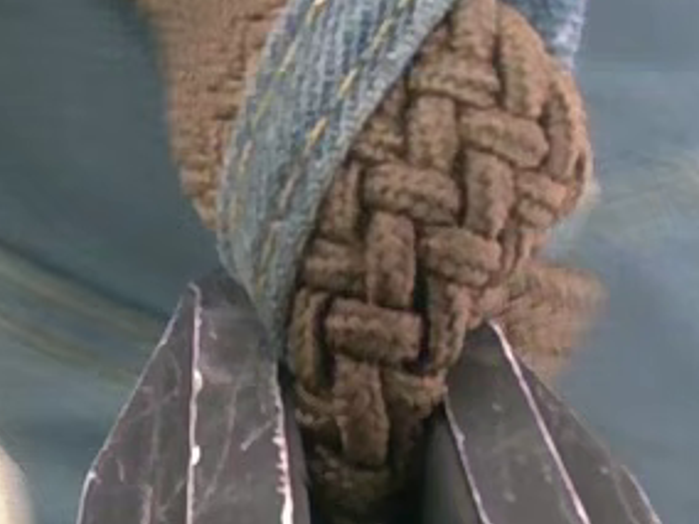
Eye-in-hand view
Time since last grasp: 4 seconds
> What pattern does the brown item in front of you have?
It has a woven, braided pattern of interlaced cords.
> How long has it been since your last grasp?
It has been 4 seconds since my last grasp.
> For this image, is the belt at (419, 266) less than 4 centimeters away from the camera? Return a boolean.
false
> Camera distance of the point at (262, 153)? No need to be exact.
7 centimeters
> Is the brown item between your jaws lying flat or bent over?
It is bent over into a fold or loop.
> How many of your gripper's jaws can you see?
Two jaws.
